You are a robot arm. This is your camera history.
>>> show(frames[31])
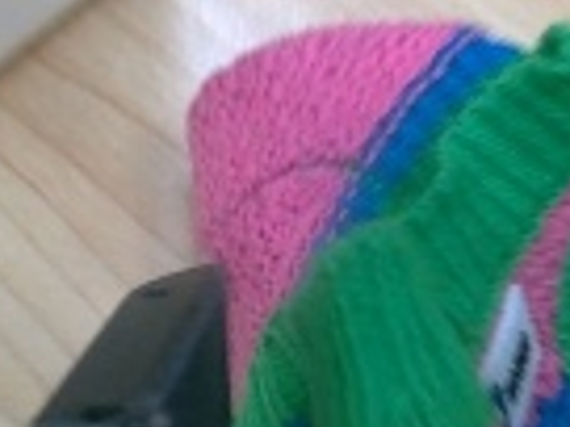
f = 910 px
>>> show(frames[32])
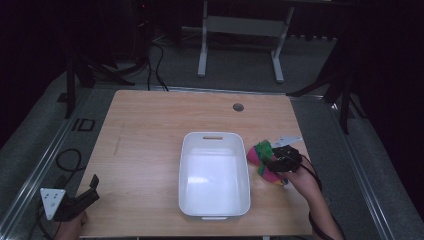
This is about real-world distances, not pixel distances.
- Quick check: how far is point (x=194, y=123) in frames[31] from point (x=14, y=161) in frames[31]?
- Approximately 1.5 in.
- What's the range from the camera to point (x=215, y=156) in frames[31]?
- Approximately 5.9 in.
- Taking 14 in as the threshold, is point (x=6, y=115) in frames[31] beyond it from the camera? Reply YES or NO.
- NO.
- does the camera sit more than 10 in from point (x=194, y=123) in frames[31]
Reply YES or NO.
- NO.
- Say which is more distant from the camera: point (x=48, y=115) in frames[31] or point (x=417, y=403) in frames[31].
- Point (x=48, y=115) in frames[31].
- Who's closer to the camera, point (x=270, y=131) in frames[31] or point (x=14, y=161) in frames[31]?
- Point (x=270, y=131) in frames[31].
